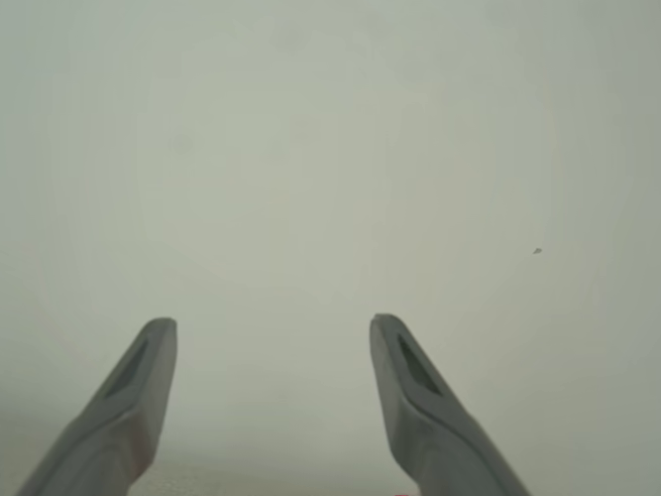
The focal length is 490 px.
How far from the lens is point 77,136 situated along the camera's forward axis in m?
0.43

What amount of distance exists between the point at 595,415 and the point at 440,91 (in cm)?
34.4

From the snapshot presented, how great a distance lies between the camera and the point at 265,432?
0.49m

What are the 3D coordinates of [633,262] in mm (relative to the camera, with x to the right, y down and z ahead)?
(268, 14, 449)

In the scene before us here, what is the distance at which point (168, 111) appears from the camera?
1.394 ft

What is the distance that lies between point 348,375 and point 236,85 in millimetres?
284

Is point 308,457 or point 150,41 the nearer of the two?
point 150,41

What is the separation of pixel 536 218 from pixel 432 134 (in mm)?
117

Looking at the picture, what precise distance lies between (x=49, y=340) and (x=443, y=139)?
0.43 metres

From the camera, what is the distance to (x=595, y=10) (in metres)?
0.41

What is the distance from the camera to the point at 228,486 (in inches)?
13.58

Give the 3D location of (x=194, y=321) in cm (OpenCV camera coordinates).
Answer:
(-13.4, 7.2, 46.4)

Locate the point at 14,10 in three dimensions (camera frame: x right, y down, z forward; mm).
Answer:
(-265, -200, 409)

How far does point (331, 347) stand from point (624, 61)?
1.112ft

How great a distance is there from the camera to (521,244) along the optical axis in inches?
17.62

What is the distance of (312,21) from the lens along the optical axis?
41.4 centimetres

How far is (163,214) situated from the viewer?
44.2cm

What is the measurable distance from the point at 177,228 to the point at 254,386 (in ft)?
0.57

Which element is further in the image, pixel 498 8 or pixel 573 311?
pixel 573 311

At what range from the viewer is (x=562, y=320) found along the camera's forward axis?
0.46m
